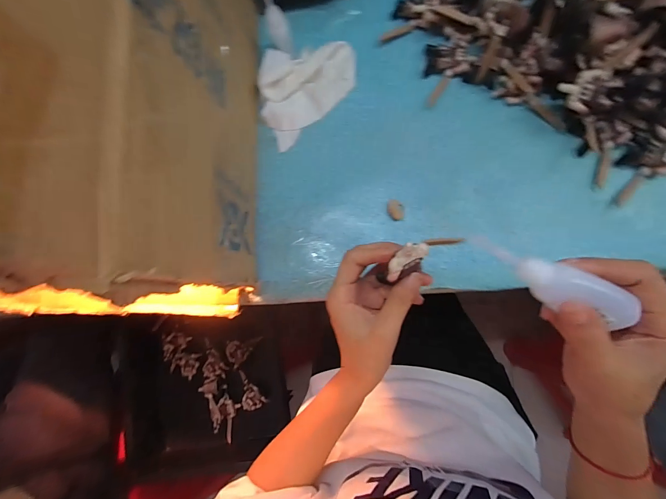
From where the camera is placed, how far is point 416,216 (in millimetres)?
361

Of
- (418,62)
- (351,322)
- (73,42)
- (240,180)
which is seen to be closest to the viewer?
(73,42)

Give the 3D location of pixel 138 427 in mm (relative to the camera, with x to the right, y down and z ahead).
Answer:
(-388, 355, 643)

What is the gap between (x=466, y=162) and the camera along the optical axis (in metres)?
0.363

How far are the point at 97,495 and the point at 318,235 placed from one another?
0.638 m

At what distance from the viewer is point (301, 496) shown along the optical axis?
303mm

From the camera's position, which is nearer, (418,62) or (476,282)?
(476,282)

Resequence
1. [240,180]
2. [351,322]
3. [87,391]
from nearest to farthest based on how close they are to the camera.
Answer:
[351,322] → [240,180] → [87,391]

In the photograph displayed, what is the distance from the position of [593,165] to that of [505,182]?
0.088 m

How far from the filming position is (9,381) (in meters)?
0.565

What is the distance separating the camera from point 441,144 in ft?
1.204

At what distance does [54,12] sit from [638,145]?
1.561 feet

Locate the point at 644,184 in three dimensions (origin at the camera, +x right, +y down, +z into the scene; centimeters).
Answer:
(32.5, -6.8, 33.6)

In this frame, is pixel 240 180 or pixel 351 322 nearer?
pixel 351 322

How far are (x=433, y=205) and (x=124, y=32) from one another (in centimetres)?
30.0

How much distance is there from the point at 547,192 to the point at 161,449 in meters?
0.808

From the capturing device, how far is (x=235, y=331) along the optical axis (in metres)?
0.682

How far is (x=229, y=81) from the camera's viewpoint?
31.7 cm

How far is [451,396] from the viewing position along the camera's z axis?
0.463 meters

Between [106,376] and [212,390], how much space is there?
0.677ft

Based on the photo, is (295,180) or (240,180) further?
(295,180)

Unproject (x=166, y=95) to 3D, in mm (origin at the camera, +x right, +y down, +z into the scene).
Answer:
(-109, -101, 211)

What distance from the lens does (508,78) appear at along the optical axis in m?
0.353
